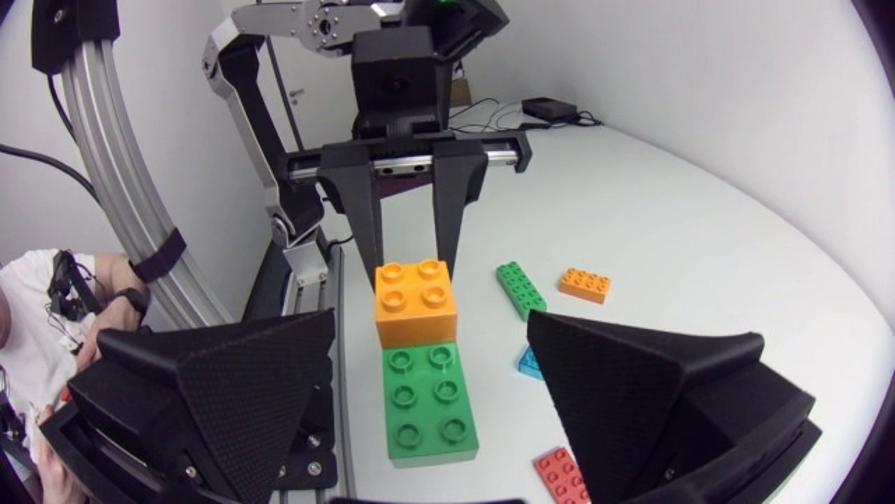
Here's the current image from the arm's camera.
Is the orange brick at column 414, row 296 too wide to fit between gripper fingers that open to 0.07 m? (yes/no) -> No
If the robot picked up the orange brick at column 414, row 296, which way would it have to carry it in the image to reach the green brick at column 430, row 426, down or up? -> down
